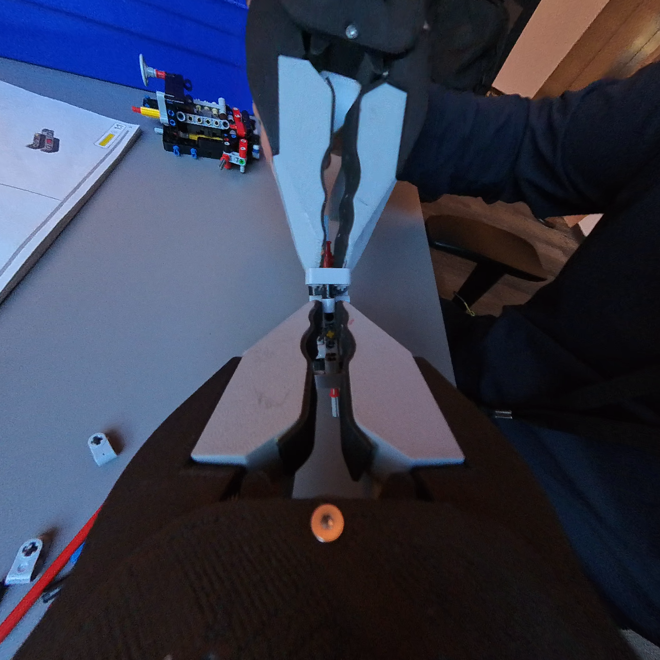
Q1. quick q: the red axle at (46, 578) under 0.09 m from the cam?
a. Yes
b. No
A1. b.

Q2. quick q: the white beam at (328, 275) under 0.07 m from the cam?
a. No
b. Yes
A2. a.

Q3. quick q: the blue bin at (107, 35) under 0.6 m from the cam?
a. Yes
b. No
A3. a.

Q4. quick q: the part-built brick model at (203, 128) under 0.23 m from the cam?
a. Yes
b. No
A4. b.

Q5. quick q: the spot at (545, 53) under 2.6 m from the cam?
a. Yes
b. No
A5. b.

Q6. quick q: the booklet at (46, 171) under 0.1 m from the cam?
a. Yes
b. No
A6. b.

